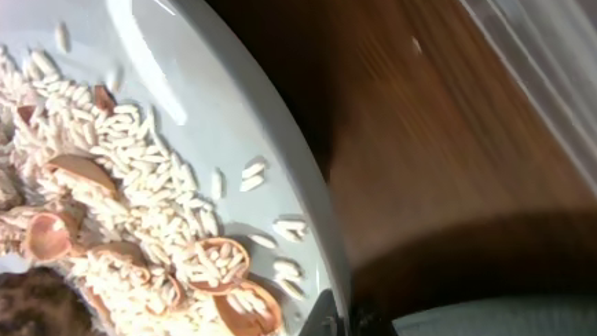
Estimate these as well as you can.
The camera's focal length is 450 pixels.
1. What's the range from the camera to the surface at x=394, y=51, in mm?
181 mm
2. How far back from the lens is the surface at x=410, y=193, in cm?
19.6 cm
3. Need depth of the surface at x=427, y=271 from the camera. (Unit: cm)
20.4 cm
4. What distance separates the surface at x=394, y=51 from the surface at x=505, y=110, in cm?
5.2 cm
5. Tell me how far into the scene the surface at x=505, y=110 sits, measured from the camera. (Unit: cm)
17.4 cm
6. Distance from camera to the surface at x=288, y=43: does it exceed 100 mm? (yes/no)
yes
